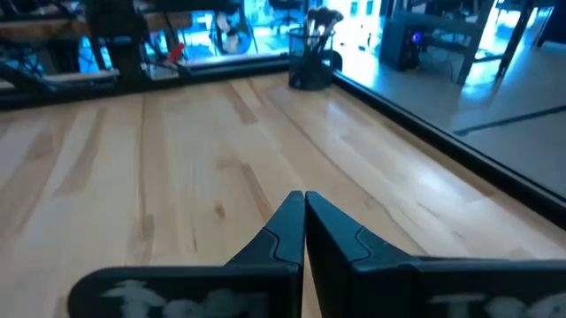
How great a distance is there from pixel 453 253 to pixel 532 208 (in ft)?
0.359

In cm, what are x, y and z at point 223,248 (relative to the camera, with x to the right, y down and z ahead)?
(-4.8, 7.7, 23.9)

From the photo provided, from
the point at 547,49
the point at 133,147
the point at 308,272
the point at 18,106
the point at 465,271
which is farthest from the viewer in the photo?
the point at 547,49

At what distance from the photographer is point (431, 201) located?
11.09 inches

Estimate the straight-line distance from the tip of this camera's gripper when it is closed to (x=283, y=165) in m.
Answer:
0.229

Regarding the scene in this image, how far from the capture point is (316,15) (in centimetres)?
51.1

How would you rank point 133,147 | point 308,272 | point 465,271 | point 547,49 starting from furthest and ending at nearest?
point 547,49 → point 133,147 → point 308,272 → point 465,271

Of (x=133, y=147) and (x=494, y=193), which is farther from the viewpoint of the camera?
(x=133, y=147)

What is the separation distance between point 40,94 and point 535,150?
2.444m

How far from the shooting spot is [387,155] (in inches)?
13.78

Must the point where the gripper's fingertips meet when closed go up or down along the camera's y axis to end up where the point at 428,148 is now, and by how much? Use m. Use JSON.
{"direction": "up", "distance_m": 0.028}

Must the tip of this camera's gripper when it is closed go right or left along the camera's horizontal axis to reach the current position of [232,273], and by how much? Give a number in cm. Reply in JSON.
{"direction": "left", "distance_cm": 1.6}

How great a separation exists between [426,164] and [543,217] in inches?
4.39

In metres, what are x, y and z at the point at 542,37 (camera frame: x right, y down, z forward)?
(3.447, -1.568, 3.762)

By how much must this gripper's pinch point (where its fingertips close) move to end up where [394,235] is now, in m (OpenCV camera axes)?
(0.088, 0.050, 0.139)

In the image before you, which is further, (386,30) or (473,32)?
(386,30)

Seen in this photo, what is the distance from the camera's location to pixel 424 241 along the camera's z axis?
24.2 centimetres

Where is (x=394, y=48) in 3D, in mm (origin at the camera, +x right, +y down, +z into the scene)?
(1240, -1184, 3125)

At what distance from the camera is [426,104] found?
244.5cm

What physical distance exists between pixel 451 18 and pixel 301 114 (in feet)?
10.255

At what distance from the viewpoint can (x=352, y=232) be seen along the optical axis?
72 millimetres

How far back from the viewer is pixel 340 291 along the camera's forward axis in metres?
0.066

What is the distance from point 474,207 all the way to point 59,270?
0.365 metres

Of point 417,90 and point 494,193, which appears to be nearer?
point 494,193

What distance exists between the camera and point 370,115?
0.444 m

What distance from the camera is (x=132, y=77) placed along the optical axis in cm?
52.6

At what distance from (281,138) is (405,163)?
0.158m
